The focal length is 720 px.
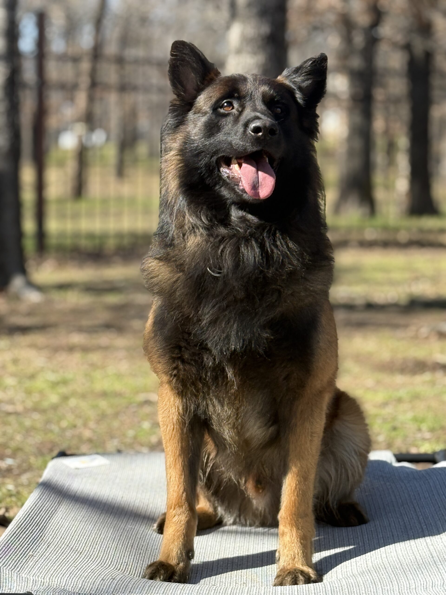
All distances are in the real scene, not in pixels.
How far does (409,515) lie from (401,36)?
1611 cm

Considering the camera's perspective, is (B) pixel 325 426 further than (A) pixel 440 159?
No

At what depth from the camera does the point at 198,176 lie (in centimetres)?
294

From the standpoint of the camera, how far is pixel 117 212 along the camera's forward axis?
20094mm

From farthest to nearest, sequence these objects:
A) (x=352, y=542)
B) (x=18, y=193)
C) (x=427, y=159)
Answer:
(x=427, y=159), (x=18, y=193), (x=352, y=542)

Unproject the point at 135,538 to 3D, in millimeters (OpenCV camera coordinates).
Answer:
(-383, 1051, 3158)

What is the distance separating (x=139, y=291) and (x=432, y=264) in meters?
4.96

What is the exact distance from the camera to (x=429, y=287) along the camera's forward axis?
10203 mm

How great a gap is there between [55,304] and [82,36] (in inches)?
742

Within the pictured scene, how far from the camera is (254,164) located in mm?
2873

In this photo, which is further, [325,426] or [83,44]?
[83,44]

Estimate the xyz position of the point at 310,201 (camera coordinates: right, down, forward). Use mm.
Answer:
(355, -391, 2941)

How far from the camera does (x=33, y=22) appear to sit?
35.6 feet

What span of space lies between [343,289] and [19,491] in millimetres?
6649

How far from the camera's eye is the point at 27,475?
4410 mm

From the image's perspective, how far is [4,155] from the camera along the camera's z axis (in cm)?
896

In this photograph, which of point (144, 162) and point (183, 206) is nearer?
point (183, 206)

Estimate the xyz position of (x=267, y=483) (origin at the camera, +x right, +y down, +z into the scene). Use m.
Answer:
(0.19, 0.82, 3.17)

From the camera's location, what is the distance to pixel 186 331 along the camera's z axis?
111 inches

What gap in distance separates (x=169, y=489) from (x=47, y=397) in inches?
128

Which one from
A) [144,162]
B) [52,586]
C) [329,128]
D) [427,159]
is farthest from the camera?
[329,128]

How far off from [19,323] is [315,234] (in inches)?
232

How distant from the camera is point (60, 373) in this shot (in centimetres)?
657
